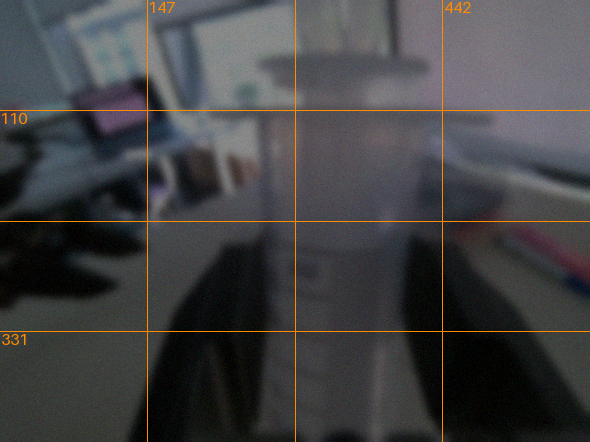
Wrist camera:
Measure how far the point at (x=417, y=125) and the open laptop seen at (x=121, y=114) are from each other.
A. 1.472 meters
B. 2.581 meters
A
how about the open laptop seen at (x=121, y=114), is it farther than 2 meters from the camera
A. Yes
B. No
B
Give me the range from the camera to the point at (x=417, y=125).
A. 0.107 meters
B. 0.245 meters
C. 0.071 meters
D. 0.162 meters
C
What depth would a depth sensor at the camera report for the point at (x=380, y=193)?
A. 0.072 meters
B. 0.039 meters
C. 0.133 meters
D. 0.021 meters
A
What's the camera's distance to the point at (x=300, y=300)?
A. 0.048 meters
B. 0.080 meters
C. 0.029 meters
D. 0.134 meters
B
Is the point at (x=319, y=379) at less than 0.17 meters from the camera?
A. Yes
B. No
A
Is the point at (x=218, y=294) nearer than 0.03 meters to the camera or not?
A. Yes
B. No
B
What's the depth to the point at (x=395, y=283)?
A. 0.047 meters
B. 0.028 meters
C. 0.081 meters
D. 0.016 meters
C
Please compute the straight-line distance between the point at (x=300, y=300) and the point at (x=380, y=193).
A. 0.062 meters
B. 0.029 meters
B
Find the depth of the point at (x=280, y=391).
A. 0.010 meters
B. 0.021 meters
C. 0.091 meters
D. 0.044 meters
C
